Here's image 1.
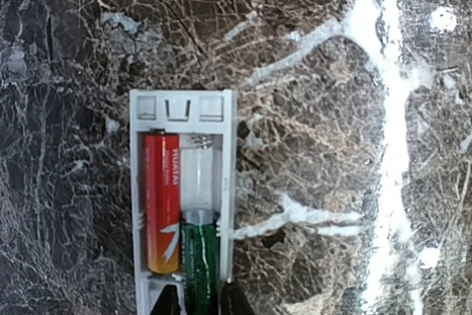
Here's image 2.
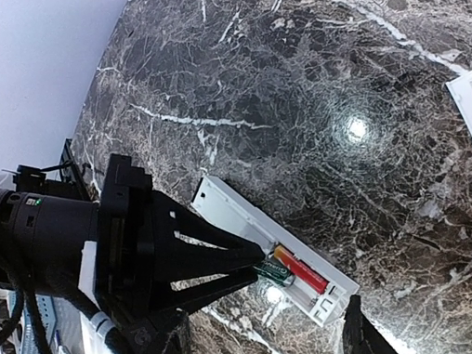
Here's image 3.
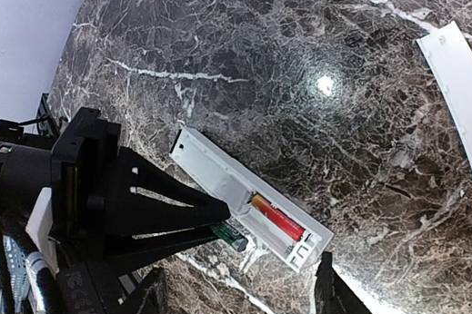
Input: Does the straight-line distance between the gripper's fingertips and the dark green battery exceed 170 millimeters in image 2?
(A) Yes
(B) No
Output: B
